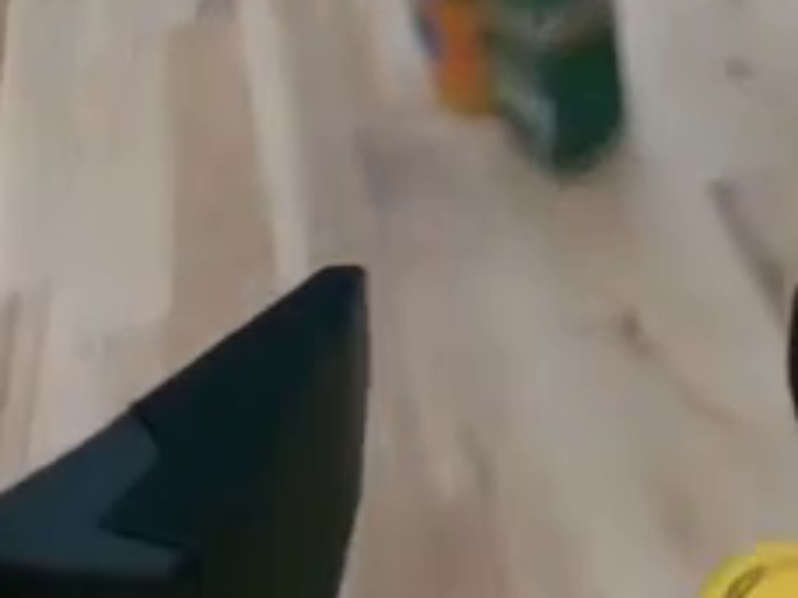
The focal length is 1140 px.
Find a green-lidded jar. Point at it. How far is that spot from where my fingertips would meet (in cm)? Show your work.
Where the fingertips would meet: pixel (592, 325), depth ≈ 10.9 cm
Green-lidded jar: pixel (551, 5), depth ≈ 42.0 cm
Ahead = object depth − fingertip depth = 42.0 − 10.9 = 31.1 cm
Right of the fingertips ≈ 1.5 cm
Down from the fingertips ≈ -6.5 cm
Straight-line distance = √(ahead² + right² + down²) = √(31.1² + 1.5² + (-6.5)²) = 31.8 cm
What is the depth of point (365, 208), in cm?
49.3
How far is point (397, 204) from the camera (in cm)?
49.1
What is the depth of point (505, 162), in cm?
49.6
